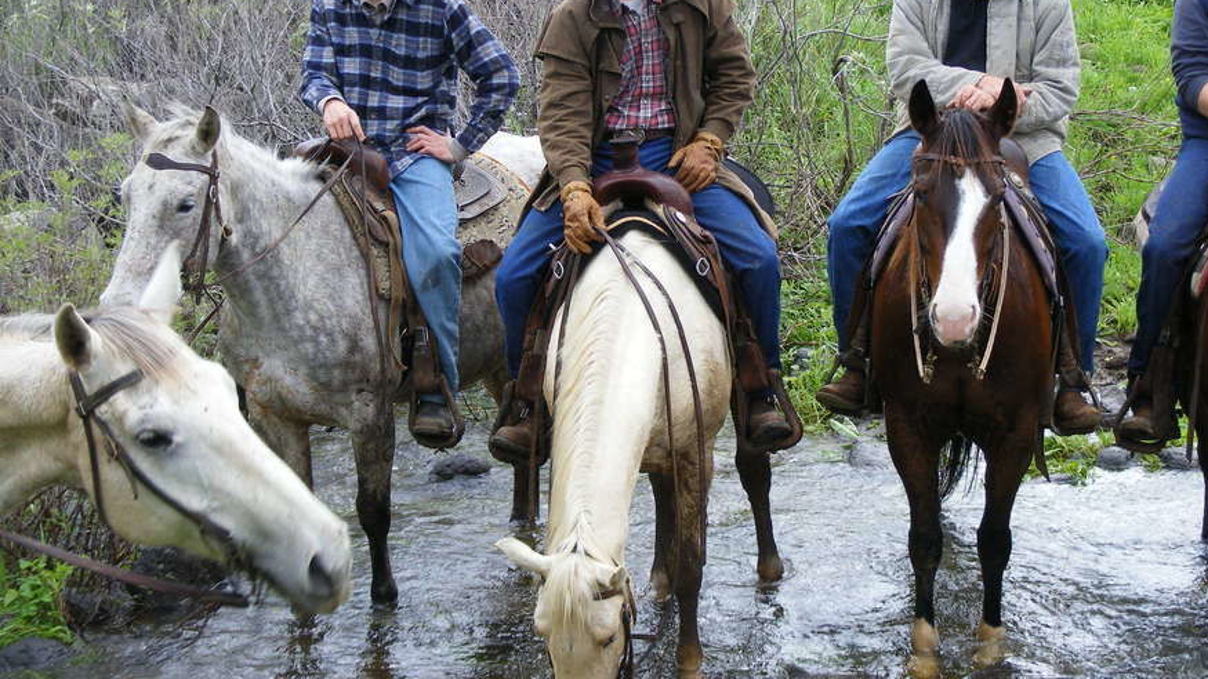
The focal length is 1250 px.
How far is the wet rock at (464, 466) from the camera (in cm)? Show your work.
Opposite edges: (429, 472), (492, 464)
Actual span: about 35.5 cm
Apparent span = sqrt((492 - 429)^2 + (472 - 464)^2) = 64 px
Depth = focal length * actual span / apparent span = 1250 * 35.5 / 64 = 693.4 cm
